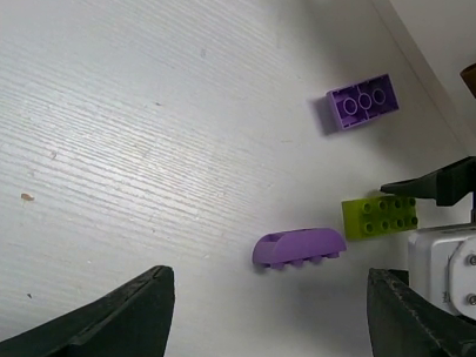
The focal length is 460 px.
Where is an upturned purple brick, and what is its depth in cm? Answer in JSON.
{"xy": [362, 102], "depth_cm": 37.7}
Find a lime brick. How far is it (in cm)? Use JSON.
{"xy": [379, 216], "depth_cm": 38.0}
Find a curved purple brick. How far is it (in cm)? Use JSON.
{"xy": [296, 248], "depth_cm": 32.3}
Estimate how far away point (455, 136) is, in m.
0.450
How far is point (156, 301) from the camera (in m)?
0.132
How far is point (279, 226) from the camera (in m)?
0.352
